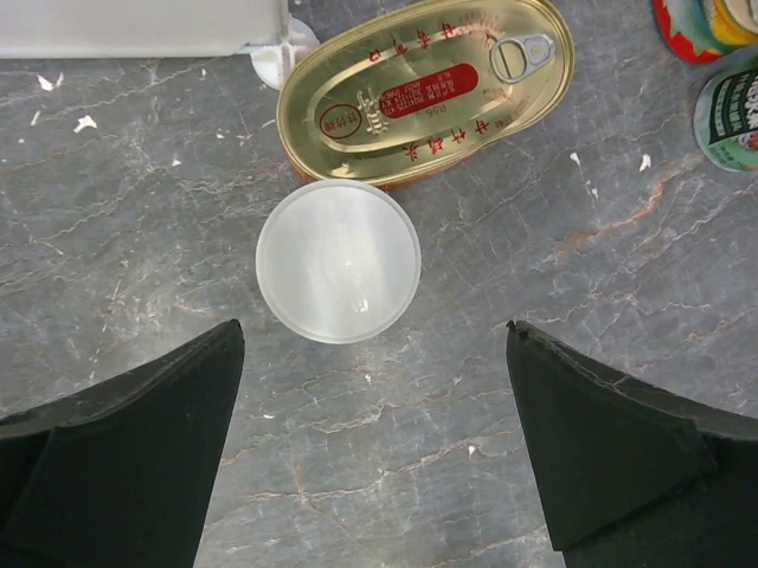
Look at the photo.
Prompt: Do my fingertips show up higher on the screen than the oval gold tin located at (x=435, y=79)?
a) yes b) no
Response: b

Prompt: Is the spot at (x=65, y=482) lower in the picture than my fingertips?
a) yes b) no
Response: a

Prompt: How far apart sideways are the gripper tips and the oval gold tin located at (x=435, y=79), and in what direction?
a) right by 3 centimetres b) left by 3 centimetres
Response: a

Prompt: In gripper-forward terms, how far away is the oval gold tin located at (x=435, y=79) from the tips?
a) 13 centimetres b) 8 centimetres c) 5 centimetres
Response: a

